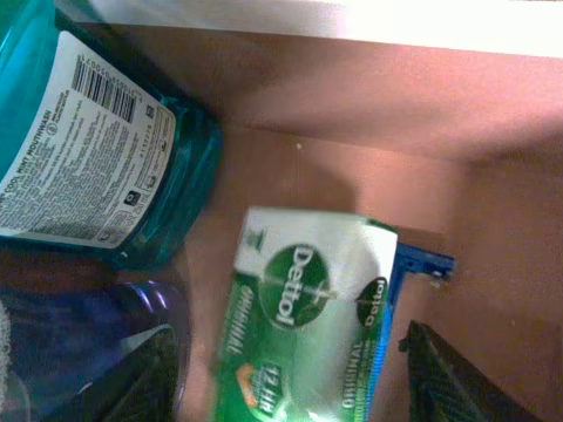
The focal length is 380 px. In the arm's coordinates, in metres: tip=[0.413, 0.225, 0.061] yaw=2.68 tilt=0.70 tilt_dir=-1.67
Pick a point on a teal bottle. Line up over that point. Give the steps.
Teal bottle: at (62, 157)
Where the gripper would land: (324, 328)
Gap right in the image ≈ -0.059 m
Gap up in the image ≈ 0.051 m
Image right, in the arm's axes = (cos(yaw), sin(yaw)) = (cos(2.68), sin(2.68)) = (-0.895, 0.445)
Image up, in the arm's axes = (-sin(yaw), cos(yaw)) = (-0.445, -0.895)
Move = gap right · image right + gap up · image up = -0.059 · (-0.895, 0.445) + 0.051 · (-0.445, -0.895) = (0.030, -0.072) m
New position = tip + move = (0.413, 0.225) + (0.030, -0.072) = (0.443, 0.153) m
Distance to move = √(0.030² + (-0.072)²) = 0.078 m
Lined up before the move (within 0.02 m)? 0.078 ≥ 0.02, so no
